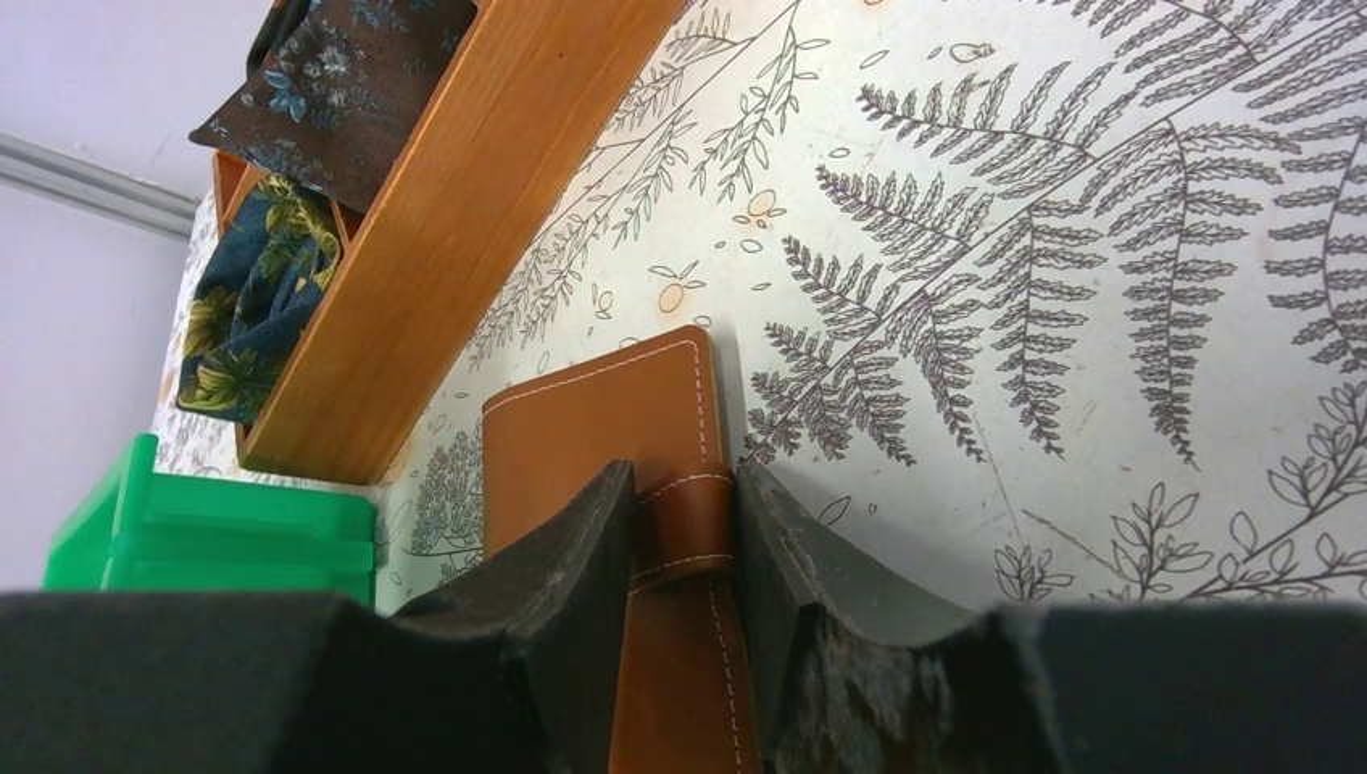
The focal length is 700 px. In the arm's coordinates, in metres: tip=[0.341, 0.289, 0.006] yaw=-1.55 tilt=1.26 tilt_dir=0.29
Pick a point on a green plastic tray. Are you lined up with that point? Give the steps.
Green plastic tray: at (163, 532)
Spot straight below the gripper: (686, 480)
Gap right in the image: about -0.160 m
Gap up in the image: about -0.005 m
Image right, in the arm's axes = (cos(yaw), sin(yaw)) = (cos(-1.55), sin(-1.55)) = (0.021, -1.000)
Image up, in the arm's axes = (-sin(yaw), cos(yaw)) = (1.000, 0.021)
Move = gap right * image right + gap up * image up = -0.160 * (0.021, -1.000) + (-0.005) * (1.000, 0.021) = (-0.008, 0.160) m
New position = tip + move = (0.341, 0.289) + (-0.008, 0.160) = (0.333, 0.449) m
Distance to move = sqrt((-0.008)^2 + 0.160^2) = 0.160 m
Lined up (within 0.02 m)? 0.160 >= 0.02, so no
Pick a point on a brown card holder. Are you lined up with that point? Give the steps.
Brown card holder: at (624, 407)
Spot straight below the gripper: (686, 480)
Gap right in the image: about -0.016 m
Gap up in the image: about 0.018 m
Image right, in the arm's axes = (cos(yaw), sin(yaw)) = (cos(-1.55), sin(-1.55)) = (0.021, -1.000)
Image up, in the arm's axes = (-sin(yaw), cos(yaw)) = (1.000, 0.021)
Move = gap right * image right + gap up * image up = -0.016 * (0.021, -1.000) + 0.018 * (1.000, 0.021) = (0.018, 0.016) m
New position = tip + move = (0.341, 0.289) + (0.018, 0.016) = (0.359, 0.305) m
Distance to move = sqrt(0.018^2 + 0.016^2) = 0.024 m
Lined up (within 0.02 m)? 0.024 >= 0.02, so no
